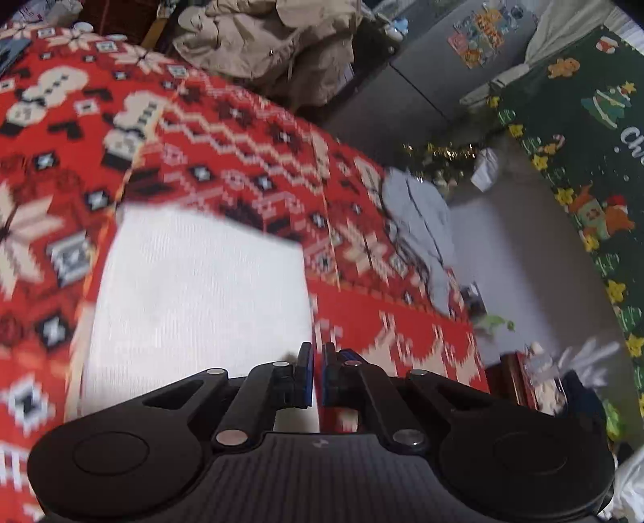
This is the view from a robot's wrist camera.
Ranking the spot at (268, 337) and the white garment at (197, 297) by depth, the farther comes out as the spot at (268, 337).
The estimated distance from the white garment at (197, 297) to the red cloth at (250, 160) is 22.3 cm.
In camera coordinates, the red cloth at (250, 160) has a depth of 31.8 cm.
